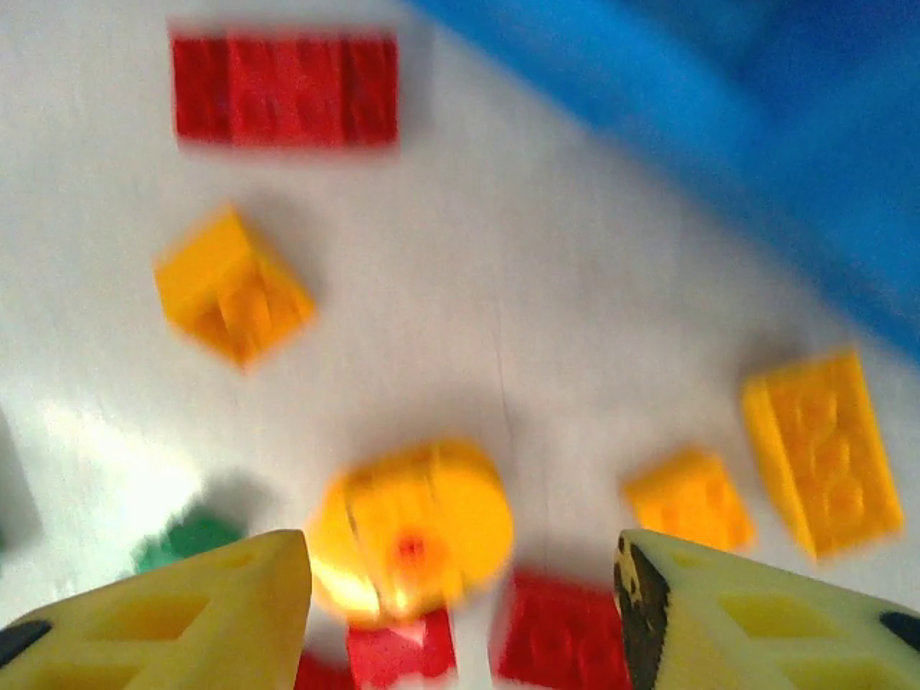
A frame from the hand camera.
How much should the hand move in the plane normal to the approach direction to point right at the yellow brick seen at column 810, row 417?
Right 110 millimeters / down 25 millimeters
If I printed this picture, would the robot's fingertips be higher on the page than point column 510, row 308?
No
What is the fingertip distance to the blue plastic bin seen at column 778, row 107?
Approx. 122 millimeters
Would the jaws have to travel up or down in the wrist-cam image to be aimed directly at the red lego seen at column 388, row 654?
Down
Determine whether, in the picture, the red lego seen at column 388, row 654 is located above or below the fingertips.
Below
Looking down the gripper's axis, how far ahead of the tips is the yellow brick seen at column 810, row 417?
Approx. 81 millimeters
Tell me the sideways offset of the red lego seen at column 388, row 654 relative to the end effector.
Left 21 millimeters
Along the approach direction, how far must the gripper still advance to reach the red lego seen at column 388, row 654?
Approx. 43 millimeters
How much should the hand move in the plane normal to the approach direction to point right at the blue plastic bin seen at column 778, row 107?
Right 73 millimeters / up 65 millimeters
